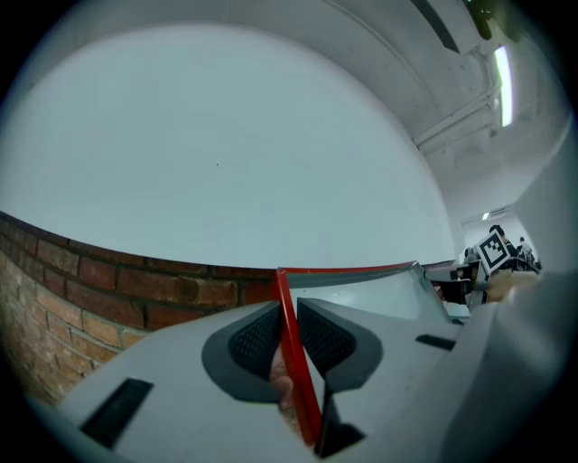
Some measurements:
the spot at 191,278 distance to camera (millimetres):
205
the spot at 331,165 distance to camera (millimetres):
220
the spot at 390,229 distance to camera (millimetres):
261
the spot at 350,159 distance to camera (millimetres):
254
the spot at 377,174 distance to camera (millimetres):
296
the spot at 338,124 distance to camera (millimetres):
286
